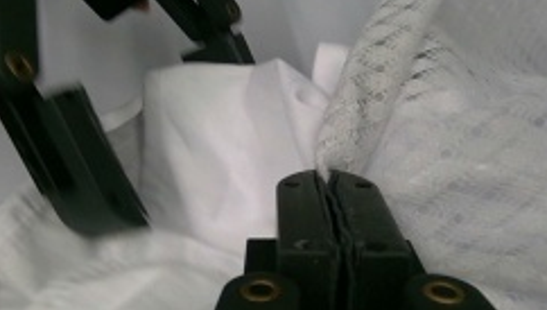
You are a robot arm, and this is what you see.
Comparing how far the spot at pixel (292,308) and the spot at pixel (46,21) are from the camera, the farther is the spot at pixel (46,21).
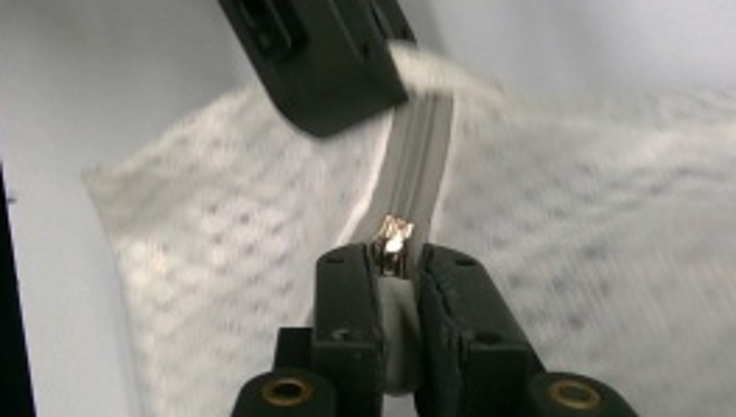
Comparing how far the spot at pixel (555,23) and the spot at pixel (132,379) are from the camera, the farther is the spot at pixel (555,23).
